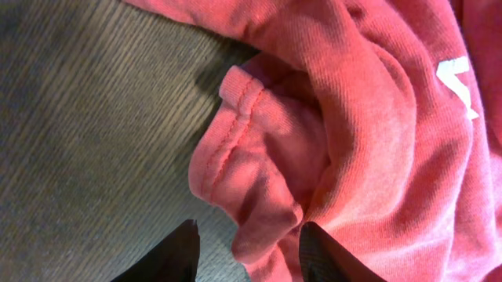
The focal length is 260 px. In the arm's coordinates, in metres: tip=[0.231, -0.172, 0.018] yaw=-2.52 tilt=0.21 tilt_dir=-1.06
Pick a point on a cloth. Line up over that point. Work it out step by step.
Cloth: at (349, 145)
Where the gripper would land: (247, 215)
Offset right in the image ≈ 0.037 m
Offset up in the image ≈ 0.033 m
Image right, in the arm's axes = (cos(yaw), sin(yaw)) = (cos(-2.52), sin(-2.52)) = (-0.813, -0.582)
Image up, in the arm's axes = (-sin(yaw), cos(yaw)) = (0.582, -0.813)
Move = offset right × image right + offset up × image up = 0.037 × (-0.813, -0.582) + 0.033 × (0.582, -0.813) = (-0.011, -0.048) m
Goal = tip + move = (0.231, -0.172) + (-0.011, -0.048) = (0.220, -0.220) m
Distance to move = √((-0.011)² + (-0.048)²) = 0.049 m
Already lined up (within 0.02 m)? 0.049 ≥ 0.02, so no
